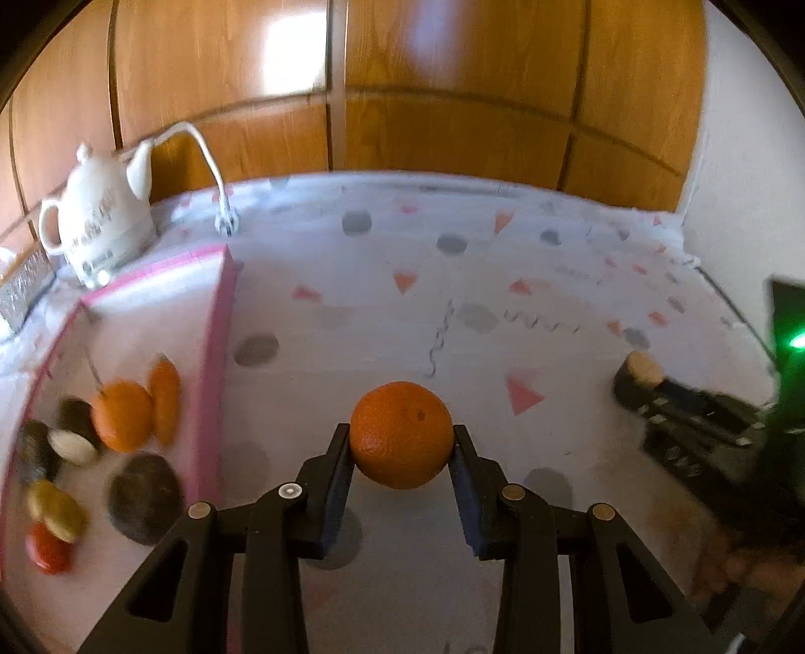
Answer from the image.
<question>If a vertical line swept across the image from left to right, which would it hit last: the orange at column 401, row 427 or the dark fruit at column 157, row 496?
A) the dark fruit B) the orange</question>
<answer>B</answer>
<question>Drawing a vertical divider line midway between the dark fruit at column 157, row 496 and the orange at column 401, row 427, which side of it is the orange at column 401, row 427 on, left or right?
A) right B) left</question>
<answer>A</answer>
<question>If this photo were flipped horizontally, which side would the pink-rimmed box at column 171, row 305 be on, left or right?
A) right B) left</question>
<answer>A</answer>
